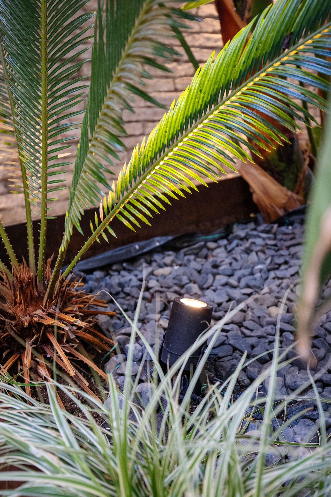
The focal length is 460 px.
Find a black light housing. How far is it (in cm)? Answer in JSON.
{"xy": [185, 331], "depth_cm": 66.0}
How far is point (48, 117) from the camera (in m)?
0.649
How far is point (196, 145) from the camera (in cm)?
64.4
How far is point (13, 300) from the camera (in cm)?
67.5
